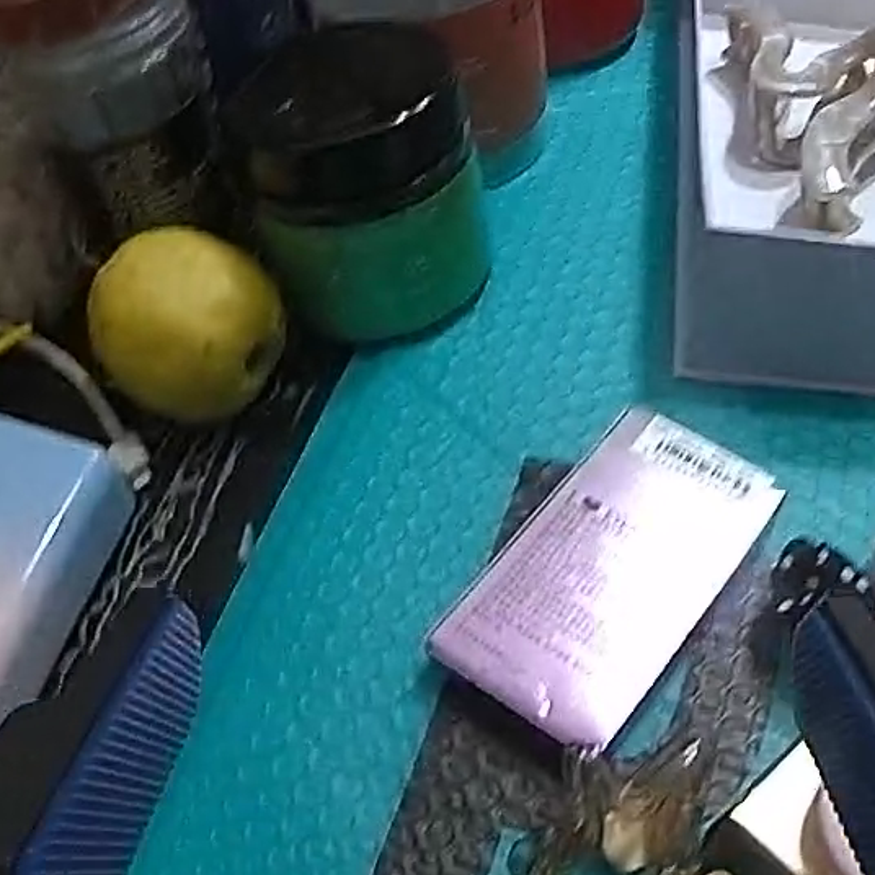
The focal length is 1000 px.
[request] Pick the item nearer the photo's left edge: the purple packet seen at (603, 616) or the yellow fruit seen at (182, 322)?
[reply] The yellow fruit.
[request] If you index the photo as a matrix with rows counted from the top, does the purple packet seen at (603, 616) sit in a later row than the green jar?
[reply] Yes.
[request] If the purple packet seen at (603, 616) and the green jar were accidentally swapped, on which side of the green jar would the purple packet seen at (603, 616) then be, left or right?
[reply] Left.
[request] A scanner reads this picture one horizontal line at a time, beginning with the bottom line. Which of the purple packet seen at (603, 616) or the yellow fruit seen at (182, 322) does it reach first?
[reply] The purple packet.
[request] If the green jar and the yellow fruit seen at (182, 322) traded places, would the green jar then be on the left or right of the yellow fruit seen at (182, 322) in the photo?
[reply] Left.
